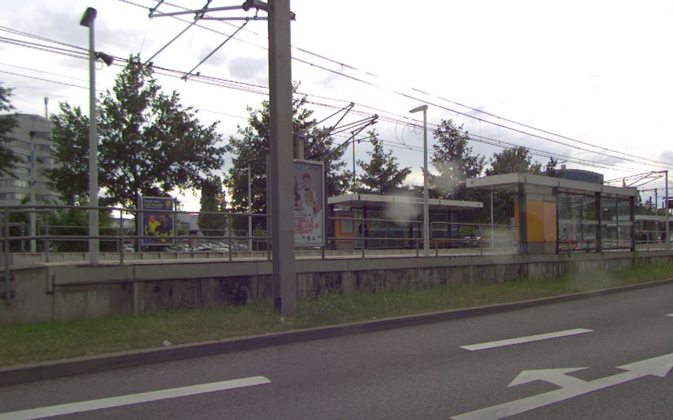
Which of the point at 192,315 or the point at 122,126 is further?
the point at 122,126

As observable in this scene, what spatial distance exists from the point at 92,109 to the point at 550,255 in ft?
50.2

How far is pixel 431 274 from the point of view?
12.5 m

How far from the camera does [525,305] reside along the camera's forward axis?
998cm

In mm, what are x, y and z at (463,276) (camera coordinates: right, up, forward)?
(3637, -1835, 13264)

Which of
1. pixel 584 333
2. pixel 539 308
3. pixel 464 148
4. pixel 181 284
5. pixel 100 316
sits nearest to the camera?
pixel 100 316

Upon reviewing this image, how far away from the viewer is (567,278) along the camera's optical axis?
47.0ft

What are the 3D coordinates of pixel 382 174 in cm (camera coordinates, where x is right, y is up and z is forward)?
(432, 319, 4401)

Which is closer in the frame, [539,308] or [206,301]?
[206,301]

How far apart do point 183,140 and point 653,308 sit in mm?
29217

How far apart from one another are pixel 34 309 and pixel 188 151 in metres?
24.0

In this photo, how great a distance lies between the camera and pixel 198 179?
104 feet

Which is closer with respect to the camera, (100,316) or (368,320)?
(100,316)

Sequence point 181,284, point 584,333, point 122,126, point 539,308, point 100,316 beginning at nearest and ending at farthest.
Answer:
point 100,316 → point 584,333 → point 181,284 → point 539,308 → point 122,126

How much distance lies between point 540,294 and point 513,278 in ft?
9.53

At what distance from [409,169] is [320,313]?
37.7m

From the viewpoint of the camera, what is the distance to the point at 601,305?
10339 millimetres

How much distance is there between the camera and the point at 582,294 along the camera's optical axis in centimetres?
1207

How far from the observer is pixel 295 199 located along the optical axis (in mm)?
9984

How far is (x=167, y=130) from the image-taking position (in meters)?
28.3

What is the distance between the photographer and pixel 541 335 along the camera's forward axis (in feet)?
23.1

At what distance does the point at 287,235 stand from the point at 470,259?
7.51m

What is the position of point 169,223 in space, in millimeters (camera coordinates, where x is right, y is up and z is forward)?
(-6739, -507, 18273)
